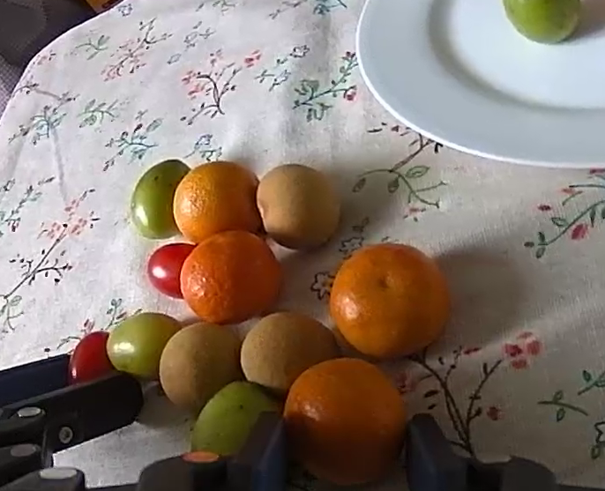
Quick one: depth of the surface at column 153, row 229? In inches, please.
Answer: I'd say 10.2in.
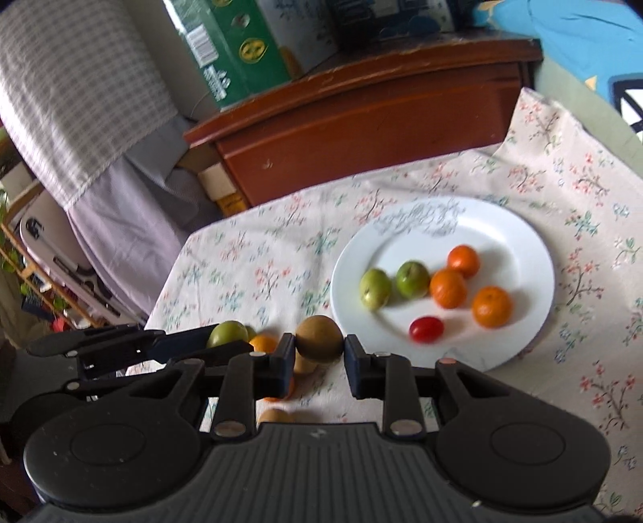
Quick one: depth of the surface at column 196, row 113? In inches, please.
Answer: I'd say 28.8in.
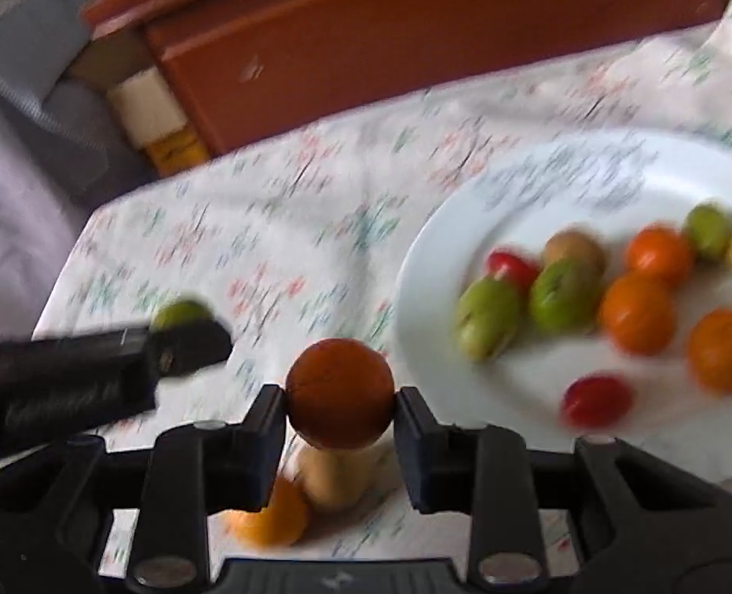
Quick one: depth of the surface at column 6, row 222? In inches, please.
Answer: I'd say 21.5in.
